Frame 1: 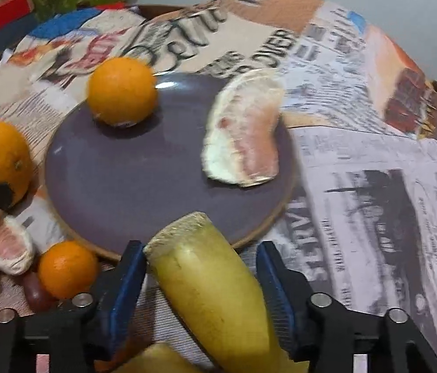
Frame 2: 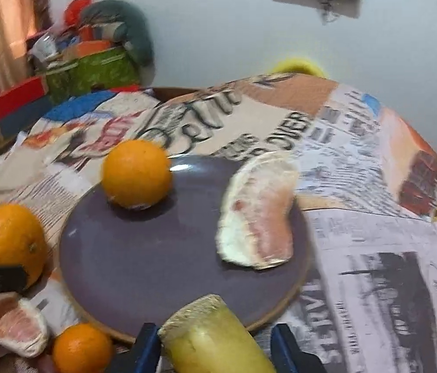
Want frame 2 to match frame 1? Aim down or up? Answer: down
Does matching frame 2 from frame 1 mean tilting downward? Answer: no
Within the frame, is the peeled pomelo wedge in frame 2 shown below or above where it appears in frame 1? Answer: below
